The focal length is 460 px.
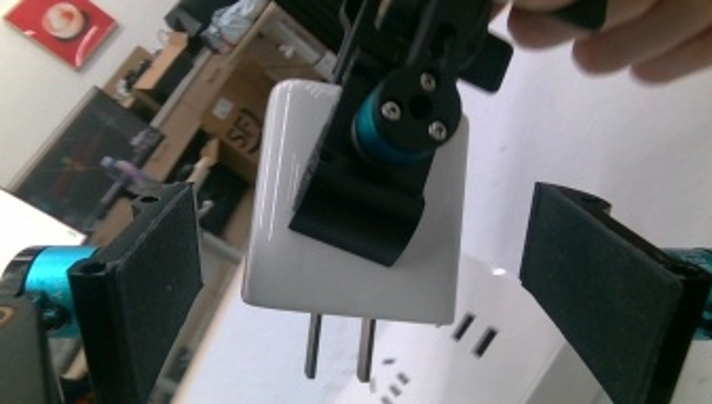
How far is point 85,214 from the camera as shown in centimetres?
161.8

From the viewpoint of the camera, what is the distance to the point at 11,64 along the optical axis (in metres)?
2.779

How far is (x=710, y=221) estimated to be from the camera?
0.591ft

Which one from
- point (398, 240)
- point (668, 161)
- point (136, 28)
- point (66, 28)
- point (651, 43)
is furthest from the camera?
point (136, 28)

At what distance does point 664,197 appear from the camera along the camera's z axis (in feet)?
0.651

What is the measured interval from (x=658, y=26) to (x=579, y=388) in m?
0.119

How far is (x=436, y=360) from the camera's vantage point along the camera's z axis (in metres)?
0.198

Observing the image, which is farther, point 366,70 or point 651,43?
point 651,43

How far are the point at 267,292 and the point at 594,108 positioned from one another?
231mm

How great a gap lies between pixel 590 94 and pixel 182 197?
0.249 m

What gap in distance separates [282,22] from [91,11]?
178.4 centimetres

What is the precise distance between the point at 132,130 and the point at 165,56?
1.389 meters

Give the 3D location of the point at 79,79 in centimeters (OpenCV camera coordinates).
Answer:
(-188.4, -83.5, 297.9)

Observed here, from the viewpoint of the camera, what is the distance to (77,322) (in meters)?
0.073

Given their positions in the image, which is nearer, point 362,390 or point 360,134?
point 360,134

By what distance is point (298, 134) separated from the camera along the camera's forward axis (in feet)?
0.316

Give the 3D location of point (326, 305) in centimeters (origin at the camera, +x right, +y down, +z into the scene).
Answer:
(-0.6, 2.2, 9.6)

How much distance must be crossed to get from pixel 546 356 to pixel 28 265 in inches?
6.15

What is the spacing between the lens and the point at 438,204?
9.9 centimetres

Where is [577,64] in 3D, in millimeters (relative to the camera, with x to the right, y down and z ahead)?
(72, -45, 155)

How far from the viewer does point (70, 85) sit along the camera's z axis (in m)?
2.948

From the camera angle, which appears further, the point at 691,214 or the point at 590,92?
the point at 590,92

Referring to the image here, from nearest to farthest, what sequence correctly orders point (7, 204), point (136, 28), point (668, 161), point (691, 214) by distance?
point (691, 214)
point (668, 161)
point (7, 204)
point (136, 28)
